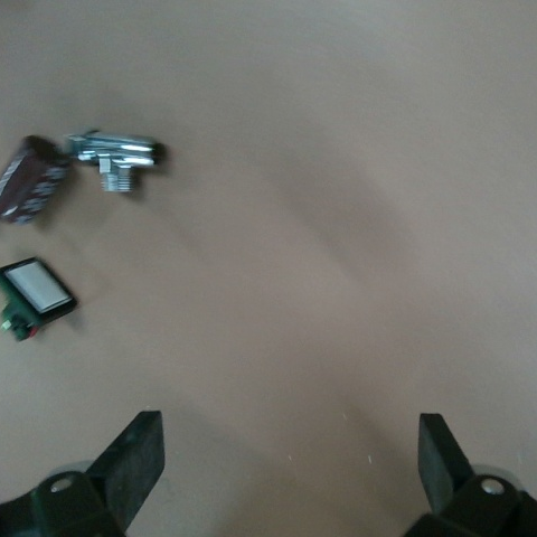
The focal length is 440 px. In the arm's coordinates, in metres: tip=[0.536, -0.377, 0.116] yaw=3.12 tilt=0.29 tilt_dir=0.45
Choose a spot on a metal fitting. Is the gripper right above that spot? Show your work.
Metal fitting: at (116, 156)
Going straight down, the gripper lands at: (350, 329)
Offset right in the image ≈ -0.146 m
Offset up in the image ≈ 0.112 m
Image right, in the arm's axes = (cos(yaw), sin(yaw)) = (cos(3.12), sin(3.12)) = (-1.000, 0.022)
Image up, in the arm's axes = (-sin(yaw), cos(yaw)) = (-0.022, -1.000)
Move = offset right × image right + offset up × image up = -0.146 × (-1.000, 0.022) + 0.112 × (-0.022, -1.000) = (0.144, -0.115) m
New position = tip + move = (0.536, -0.377) + (0.144, -0.115) = (0.680, -0.492) m
Length of the move = √(0.144² + (-0.115)²) = 0.184 m
Lined up (within 0.02 m)? 0.184 ≥ 0.02, so no
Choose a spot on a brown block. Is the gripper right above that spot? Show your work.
Brown block: at (25, 191)
Going straight down, the gripper lands at: (350, 329)
Offset right in the image ≈ -0.218 m
Offset up in the image ≈ 0.090 m
Image right, in the arm's axes = (cos(yaw), sin(yaw)) = (cos(3.12), sin(3.12)) = (-1.000, 0.022)
Image up, in the arm's axes = (-sin(yaw), cos(yaw)) = (-0.022, -1.000)
Move = offset right × image right + offset up × image up = -0.218 × (-1.000, 0.022) + 0.090 × (-0.022, -1.000) = (0.216, -0.095) m
New position = tip + move = (0.536, -0.377) + (0.216, -0.095) = (0.752, -0.472) m
Length of the move = √(0.216² + (-0.095)²) = 0.236 m
Lined up (within 0.02 m)? 0.236 ≥ 0.02, so no
